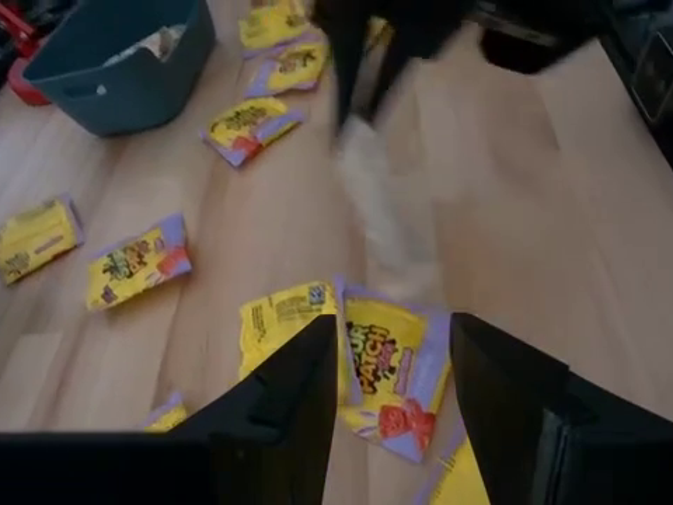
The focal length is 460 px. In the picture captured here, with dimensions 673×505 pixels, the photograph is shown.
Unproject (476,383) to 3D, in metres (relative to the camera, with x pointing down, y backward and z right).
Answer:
(0.025, -0.087, 0.027)

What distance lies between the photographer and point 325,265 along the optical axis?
310mm

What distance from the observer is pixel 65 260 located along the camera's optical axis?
389 millimetres

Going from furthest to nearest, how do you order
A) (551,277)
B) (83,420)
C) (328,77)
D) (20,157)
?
(20,157)
(328,77)
(83,420)
(551,277)

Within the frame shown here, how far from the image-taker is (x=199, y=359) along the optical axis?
0.964 feet

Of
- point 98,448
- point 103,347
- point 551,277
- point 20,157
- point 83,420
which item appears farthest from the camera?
point 20,157

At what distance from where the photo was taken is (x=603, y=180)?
0.943 feet

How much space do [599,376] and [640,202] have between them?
0.12m

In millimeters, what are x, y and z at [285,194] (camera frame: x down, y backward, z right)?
(-46, -361, -40)

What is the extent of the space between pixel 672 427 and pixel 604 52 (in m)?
0.39

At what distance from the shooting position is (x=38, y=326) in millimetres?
352

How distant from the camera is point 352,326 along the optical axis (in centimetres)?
26.0

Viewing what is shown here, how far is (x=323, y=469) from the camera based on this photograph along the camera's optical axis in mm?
85

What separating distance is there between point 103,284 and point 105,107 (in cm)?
19.8

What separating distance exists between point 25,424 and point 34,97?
446 mm

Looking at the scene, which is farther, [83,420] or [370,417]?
[83,420]

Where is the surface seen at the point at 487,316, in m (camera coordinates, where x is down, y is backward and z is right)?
(0.037, -0.257, 0.086)

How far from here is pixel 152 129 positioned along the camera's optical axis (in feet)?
1.55

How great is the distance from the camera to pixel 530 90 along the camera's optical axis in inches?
13.92

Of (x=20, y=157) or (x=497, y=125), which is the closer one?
(x=497, y=125)

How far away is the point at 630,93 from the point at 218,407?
0.37m

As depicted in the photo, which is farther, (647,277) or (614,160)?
(614,160)

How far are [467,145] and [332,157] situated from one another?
0.349ft
